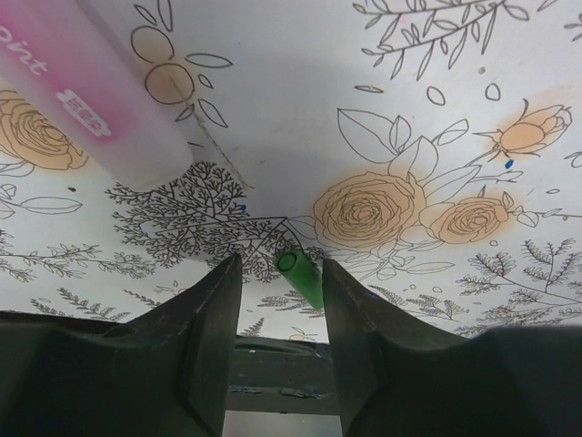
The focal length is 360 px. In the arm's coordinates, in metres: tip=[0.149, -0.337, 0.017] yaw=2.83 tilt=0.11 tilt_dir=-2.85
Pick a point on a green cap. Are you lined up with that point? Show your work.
Green cap: at (292, 263)
Where the gripper would land: (280, 264)
Gap right in the picture ≈ 0.005 m
Gap up in the picture ≈ 0.005 m
Picture right, in the arm's axes = (cos(yaw), sin(yaw)) = (cos(2.83), sin(2.83)) = (-0.952, 0.307)
Picture up, in the arm's axes = (-sin(yaw), cos(yaw)) = (-0.307, -0.952)
Move = gap right · picture right + gap up · picture up = 0.005 · (-0.952, 0.307) + 0.005 · (-0.307, -0.952) = (-0.006, -0.003) m
Goal = tip + move = (0.149, -0.337) + (-0.006, -0.003) = (0.143, -0.340) m
Distance to move = √((-0.006)² + (-0.003)²) = 0.007 m
Lined up (within 0.02 m)? 0.007 < 0.02, so yes
